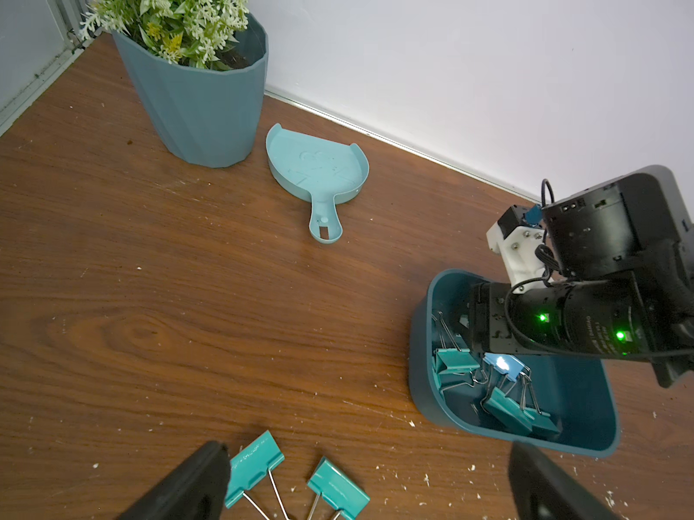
- Which lies at the greater depth: the spot at pixel (x=654, y=470) or the spot at pixel (x=177, y=430)?
- The spot at pixel (x=654, y=470)
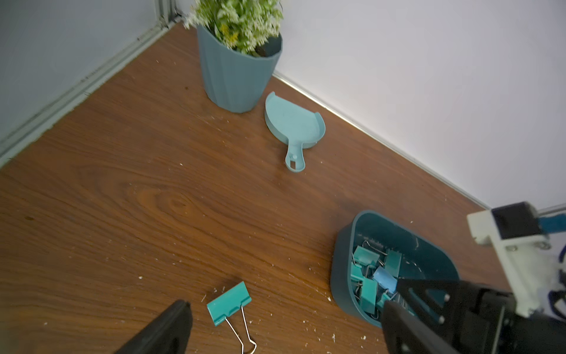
- Which lies at the greater depth: the spot at pixel (x=248, y=241) or the spot at pixel (x=423, y=285)?
- The spot at pixel (x=248, y=241)
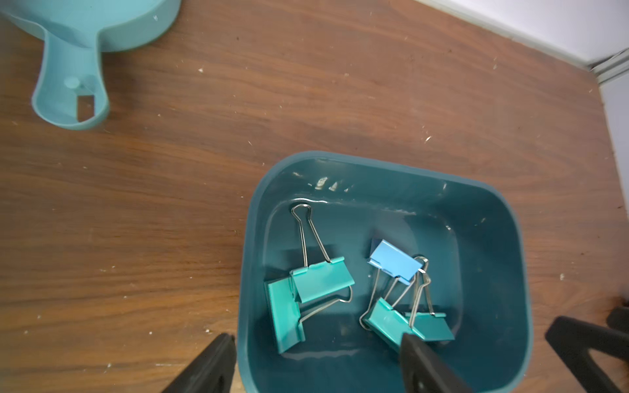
- Which lies at the greater depth: the spot at pixel (x=534, y=355) or the spot at pixel (x=416, y=315)?
- The spot at pixel (x=534, y=355)
